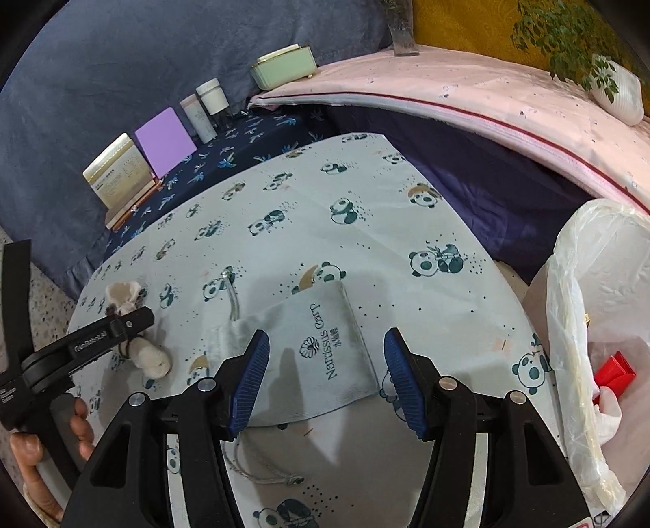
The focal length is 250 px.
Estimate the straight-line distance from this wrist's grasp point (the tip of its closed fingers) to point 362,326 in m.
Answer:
0.021

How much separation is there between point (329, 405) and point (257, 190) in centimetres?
23.8

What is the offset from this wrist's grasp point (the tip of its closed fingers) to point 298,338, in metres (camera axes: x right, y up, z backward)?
(-0.017, 0.000, -0.010)

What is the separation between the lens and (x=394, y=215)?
7.14 inches

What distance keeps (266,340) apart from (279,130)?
0.572 metres

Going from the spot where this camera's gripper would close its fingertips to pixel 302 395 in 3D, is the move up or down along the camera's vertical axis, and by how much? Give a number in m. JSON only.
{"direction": "down", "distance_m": 0.027}

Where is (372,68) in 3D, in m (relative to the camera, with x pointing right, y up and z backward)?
(0.119, 0.536, -0.490)

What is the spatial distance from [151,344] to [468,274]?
0.757 feet

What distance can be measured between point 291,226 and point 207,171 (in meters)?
0.427

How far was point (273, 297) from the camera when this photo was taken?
0.167m

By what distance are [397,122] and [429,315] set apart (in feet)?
1.602

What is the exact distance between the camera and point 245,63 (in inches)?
23.83

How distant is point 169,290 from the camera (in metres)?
0.216

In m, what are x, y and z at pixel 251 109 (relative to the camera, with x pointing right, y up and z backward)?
(-0.265, 0.577, -0.721)

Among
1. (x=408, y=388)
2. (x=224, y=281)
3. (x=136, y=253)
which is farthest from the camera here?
(x=136, y=253)

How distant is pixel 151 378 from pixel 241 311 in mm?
101

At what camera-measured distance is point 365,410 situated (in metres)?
0.107

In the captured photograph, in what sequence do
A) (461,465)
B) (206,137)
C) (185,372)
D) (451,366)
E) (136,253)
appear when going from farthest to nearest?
(206,137), (136,253), (185,372), (451,366), (461,465)

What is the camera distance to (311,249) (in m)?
0.184

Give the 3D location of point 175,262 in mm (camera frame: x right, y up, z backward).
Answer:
(-166, 12, -241)

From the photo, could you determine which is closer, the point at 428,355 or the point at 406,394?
the point at 406,394

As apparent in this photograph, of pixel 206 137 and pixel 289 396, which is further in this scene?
pixel 206 137

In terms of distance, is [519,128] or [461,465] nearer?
[461,465]

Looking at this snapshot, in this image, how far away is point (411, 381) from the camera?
79mm

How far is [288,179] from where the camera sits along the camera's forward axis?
0.264 metres

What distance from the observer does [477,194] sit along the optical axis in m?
0.436

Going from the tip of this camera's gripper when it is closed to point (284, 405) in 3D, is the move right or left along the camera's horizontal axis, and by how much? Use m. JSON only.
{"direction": "left", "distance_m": 0.023}
